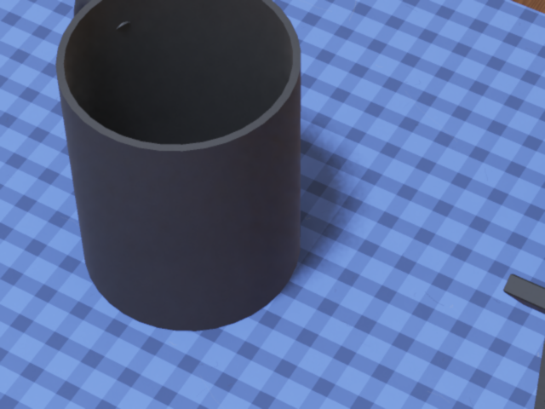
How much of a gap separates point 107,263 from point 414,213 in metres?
0.137

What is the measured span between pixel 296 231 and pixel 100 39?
0.111 m

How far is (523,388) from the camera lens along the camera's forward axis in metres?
0.720

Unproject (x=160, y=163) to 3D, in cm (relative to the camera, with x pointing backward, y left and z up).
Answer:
(-65.5, 4.0, 1.5)

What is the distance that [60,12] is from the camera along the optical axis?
851 millimetres

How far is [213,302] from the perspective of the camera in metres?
0.725

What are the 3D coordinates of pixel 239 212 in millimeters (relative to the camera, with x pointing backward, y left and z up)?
(-687, 12, -3)

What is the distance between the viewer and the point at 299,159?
0.713 m

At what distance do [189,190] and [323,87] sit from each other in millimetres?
169

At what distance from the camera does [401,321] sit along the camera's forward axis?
0.740 meters

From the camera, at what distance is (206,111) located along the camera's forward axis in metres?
0.765

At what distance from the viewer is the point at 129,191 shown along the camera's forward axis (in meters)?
0.674

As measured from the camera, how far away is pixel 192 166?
0.657 metres

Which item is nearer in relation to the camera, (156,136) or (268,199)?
(268,199)

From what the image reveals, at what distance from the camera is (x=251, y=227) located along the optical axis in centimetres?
69.8

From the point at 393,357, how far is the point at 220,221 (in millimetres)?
98

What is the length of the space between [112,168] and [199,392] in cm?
10.6

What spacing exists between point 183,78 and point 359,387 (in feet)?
0.479

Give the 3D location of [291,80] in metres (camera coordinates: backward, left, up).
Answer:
(-0.670, -0.007, 0.046)
